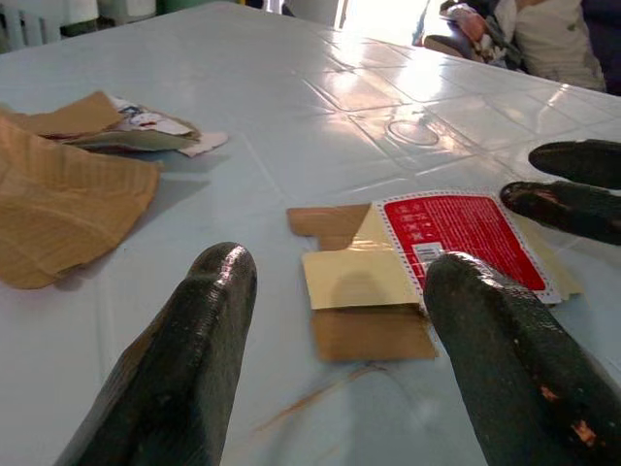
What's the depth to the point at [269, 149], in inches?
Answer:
11.6 in.
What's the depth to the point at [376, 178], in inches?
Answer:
11.3 in.
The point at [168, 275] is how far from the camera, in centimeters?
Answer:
18.7 cm.
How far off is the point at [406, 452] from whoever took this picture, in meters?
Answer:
0.140 m.
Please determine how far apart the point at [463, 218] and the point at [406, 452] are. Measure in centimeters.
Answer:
14.0 cm.
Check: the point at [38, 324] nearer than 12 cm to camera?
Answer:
No.
